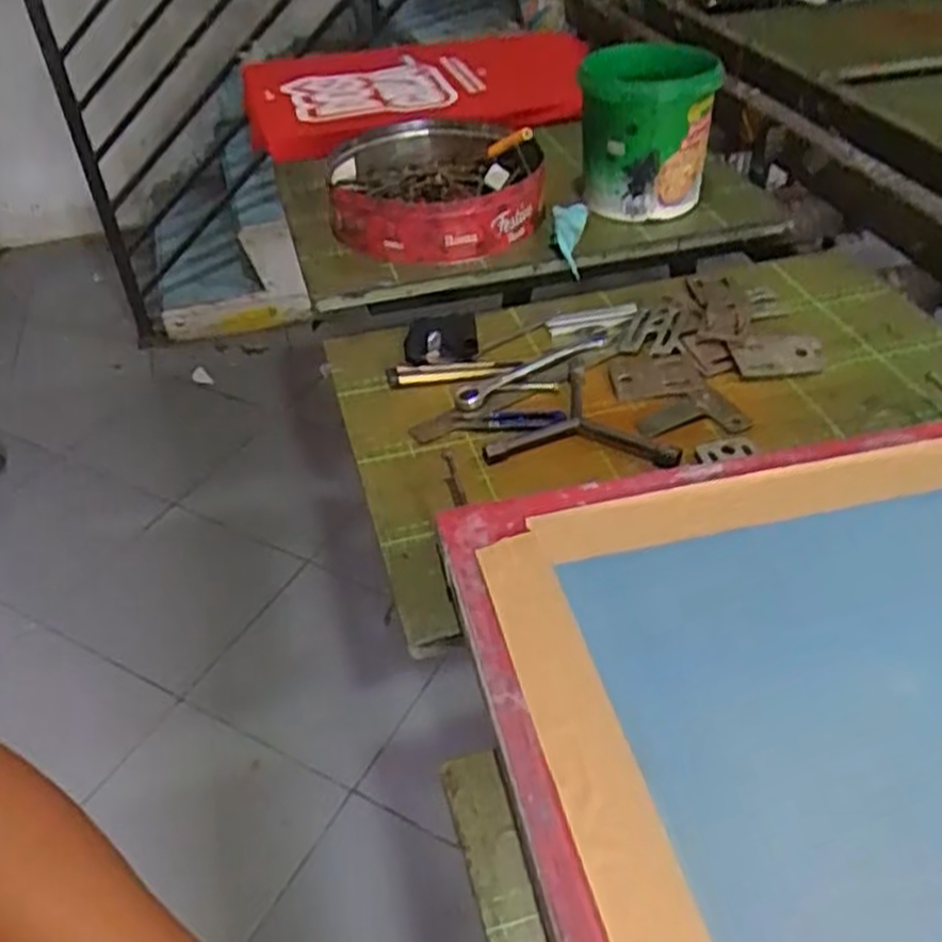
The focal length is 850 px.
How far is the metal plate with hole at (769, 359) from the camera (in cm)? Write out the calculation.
Edge pixels: (732, 359), (821, 353)
True size across the line of sight ≈ 8.4 cm
Size in pixels = √((821 − 732)² + (359 − 353)²) = 89 px
Distance from the camera = focal length × true size ÷ size in pixels = 850 × 8.4 ÷ 89 = 80.2 cm
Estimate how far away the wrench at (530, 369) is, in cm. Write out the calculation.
Edge pixels: (457, 405), (606, 332)
True size across the line of sight ≈ 15.6 cm
Size in pixels = √((606 − 457)² + (405 − 332)²) = 166 px
Distance from the camera = focal length × true size ÷ size in pixels = 850 × 15.6 ÷ 166 = 79.9 cm
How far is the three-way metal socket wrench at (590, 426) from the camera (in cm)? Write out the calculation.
Edge pixels: (482, 448), (681, 451)
True size across the line of sight ≈ 17.5 cm
Size in pixels = √((681 − 482)² + (451 − 448)²) = 199 px
Distance from the camera = focal length × true size ÷ size in pixels = 850 × 17.5 ÷ 199 = 74.7 cm
